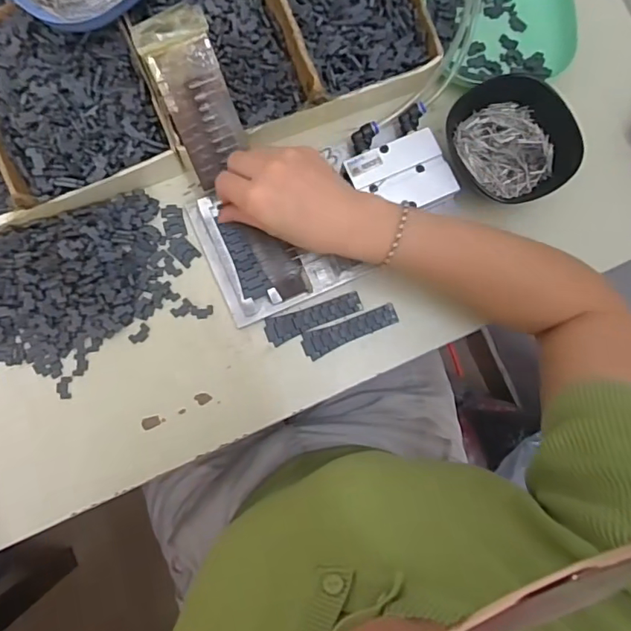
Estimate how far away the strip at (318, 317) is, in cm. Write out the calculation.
Edges: (266, 336), (358, 296)
Real size ≈ 8.8 cm
Size in pixels = sqrt((358 - 266)^2 + (336 - 296)^2) = 100 px
Focal length ≈ 510 px
Distance = focal length * real size / size in pixels = 510 * 8.8 / 100 = 44.9 cm
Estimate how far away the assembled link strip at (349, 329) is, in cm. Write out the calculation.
Edges: (303, 350), (393, 308)
Real size ≈ 8.6 cm
Size in pixels = sqrt((393 - 303)^2 + (350 - 308)^2) = 99 px
Distance = focal length * real size / size in pixels = 510 * 8.6 / 99 = 44.3 cm
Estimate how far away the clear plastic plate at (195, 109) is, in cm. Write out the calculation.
Edges: (134, 24), (213, 189)
Real size ≈ 14.1 cm
Size in pixels = sqrt((213 - 134)^2 + (189 - 24)^2) = 183 px
Distance = focal length * real size / size in pixels = 510 * 14.1 / 183 = 39.3 cm
